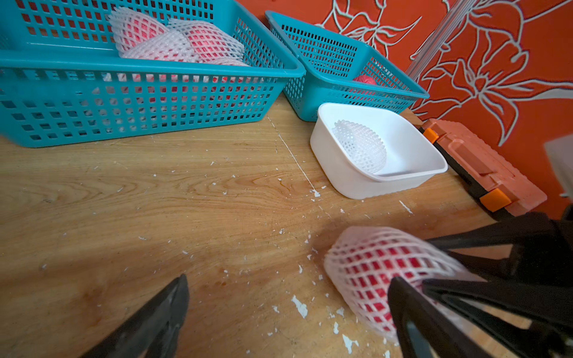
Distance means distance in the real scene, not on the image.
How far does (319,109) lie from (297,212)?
0.520 feet

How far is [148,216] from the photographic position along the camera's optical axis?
0.20 meters

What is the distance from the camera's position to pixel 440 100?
700 mm

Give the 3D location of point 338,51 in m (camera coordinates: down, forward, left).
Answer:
(-0.320, 0.565, -0.137)

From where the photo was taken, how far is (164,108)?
234 millimetres

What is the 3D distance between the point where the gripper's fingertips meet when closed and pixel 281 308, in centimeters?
11.6

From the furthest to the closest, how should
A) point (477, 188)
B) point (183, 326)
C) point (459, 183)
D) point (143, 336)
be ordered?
point (459, 183)
point (477, 188)
point (183, 326)
point (143, 336)

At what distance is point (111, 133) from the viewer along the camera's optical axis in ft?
0.74

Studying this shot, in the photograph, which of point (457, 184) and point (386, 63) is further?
point (386, 63)

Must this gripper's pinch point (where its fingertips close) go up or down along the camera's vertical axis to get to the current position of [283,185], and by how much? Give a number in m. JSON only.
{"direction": "up", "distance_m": 0.034}

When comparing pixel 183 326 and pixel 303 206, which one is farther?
pixel 303 206

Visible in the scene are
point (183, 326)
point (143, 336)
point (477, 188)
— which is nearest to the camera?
point (143, 336)

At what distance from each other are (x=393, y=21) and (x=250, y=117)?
56.7 cm

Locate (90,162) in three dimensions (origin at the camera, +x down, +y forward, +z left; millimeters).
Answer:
(-11, 210, 210)

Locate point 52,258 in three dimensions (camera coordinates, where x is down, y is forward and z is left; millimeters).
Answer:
(62, 155, 184)

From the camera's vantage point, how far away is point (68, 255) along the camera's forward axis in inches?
6.29

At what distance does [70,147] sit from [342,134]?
31.9 centimetres

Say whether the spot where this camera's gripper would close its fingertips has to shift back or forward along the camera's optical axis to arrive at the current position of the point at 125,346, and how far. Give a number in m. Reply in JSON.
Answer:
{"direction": "back", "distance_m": 0.034}

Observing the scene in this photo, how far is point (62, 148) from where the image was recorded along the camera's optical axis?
8.25 inches

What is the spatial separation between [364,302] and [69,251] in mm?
247

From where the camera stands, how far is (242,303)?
180 millimetres

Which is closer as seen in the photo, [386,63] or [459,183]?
[459,183]

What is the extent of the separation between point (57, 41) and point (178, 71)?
266 mm

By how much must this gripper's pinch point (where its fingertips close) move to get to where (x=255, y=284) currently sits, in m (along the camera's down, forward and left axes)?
(0.050, 0.098, 0.033)

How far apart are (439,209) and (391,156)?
0.429ft

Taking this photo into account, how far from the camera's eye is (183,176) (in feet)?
0.78

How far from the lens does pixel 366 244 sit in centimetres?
18.7
